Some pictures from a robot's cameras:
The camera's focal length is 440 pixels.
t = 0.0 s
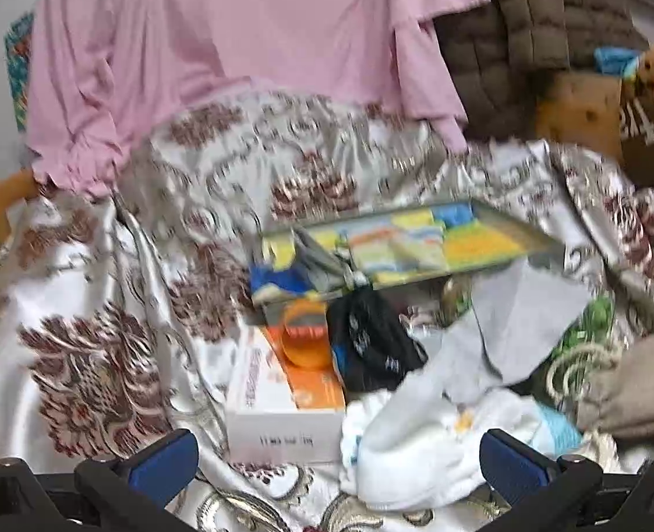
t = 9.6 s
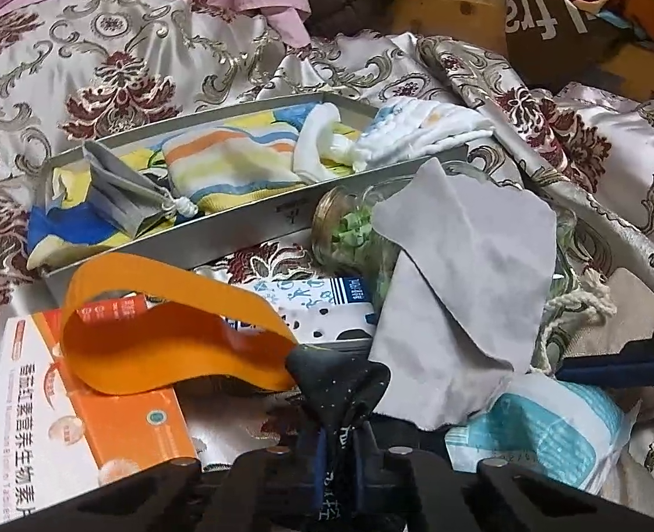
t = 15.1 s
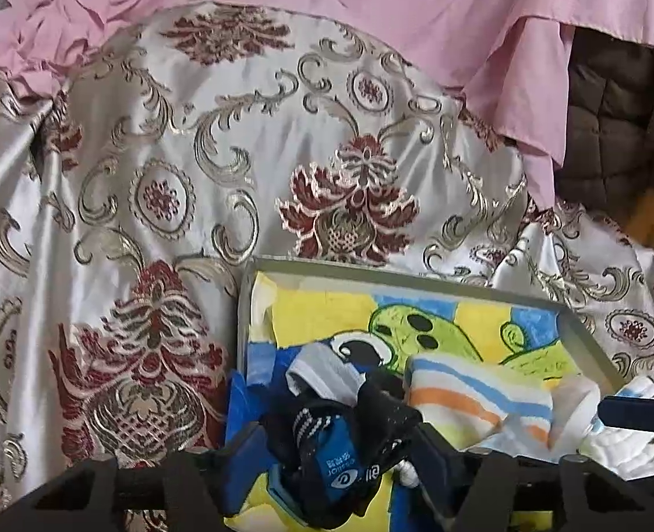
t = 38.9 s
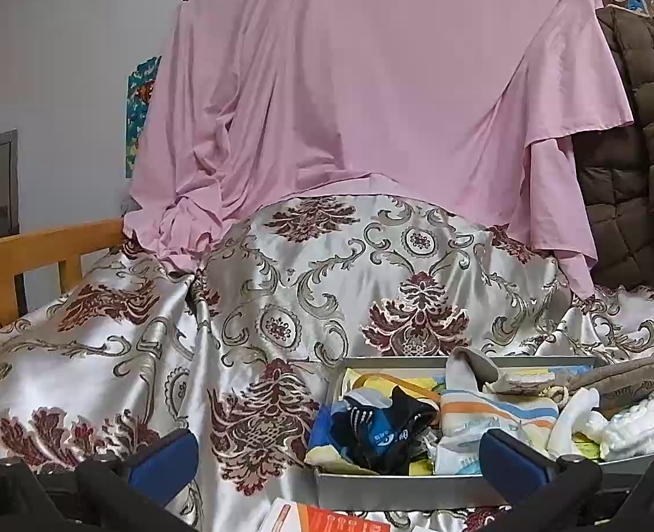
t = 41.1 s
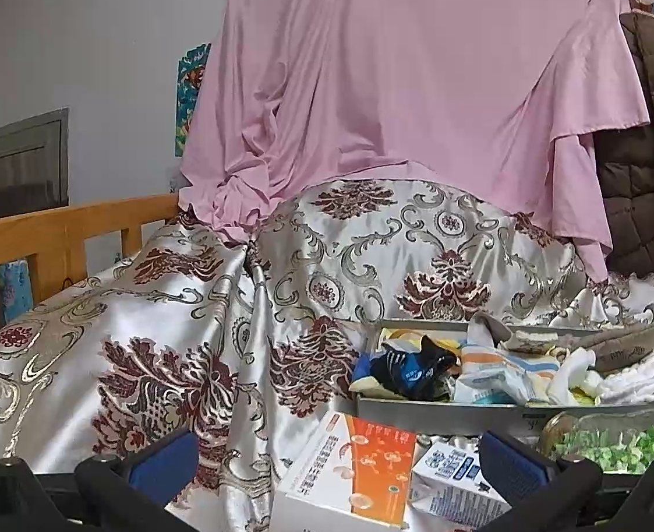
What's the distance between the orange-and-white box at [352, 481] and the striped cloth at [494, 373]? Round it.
around 19 centimeters
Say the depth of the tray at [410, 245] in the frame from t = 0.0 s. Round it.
around 49 centimeters
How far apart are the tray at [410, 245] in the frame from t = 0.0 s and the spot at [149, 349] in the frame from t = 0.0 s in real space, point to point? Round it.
around 30 centimeters
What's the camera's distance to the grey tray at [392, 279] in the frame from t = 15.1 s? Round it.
around 41 centimeters
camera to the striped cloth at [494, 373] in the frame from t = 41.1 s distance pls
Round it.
around 37 centimeters
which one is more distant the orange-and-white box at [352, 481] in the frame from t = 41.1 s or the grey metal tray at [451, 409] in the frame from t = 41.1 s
the grey metal tray
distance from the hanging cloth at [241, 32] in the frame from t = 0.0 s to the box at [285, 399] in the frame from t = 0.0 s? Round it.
around 108 centimeters
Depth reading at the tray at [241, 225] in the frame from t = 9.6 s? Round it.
around 28 centimeters
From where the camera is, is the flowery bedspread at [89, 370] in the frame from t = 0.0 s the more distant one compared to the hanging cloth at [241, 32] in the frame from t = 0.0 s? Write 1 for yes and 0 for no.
0
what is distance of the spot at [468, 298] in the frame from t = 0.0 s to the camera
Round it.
around 37 centimeters
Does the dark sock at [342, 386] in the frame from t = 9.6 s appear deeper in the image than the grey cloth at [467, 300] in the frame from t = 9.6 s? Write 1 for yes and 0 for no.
0
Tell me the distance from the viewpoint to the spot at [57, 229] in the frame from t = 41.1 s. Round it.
around 55 centimeters
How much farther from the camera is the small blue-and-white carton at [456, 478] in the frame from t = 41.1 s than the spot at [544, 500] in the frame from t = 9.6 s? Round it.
22 centimeters
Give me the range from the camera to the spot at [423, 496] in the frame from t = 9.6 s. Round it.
around 8 centimeters
